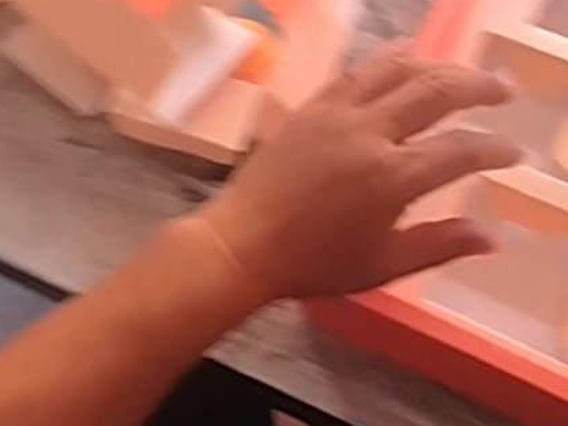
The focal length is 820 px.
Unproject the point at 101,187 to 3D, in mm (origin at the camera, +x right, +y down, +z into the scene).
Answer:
(-115, -16, 504)

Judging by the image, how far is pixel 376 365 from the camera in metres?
0.477

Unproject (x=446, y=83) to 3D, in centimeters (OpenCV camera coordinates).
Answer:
(7.4, -6.1, 38.7)

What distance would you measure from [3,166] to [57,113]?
0.049m

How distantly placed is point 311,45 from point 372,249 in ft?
0.665

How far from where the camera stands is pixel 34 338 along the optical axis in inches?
14.25

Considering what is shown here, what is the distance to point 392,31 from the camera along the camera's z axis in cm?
58.2

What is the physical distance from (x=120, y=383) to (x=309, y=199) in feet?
0.387

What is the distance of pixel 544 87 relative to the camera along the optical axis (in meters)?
0.537

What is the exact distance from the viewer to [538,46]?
1.786 ft

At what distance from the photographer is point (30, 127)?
51.5 centimetres

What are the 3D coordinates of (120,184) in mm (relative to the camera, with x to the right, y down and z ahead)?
(-103, -18, 505)

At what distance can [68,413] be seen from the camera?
0.357 meters

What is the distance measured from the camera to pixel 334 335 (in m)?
0.479

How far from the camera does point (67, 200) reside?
1.633 feet
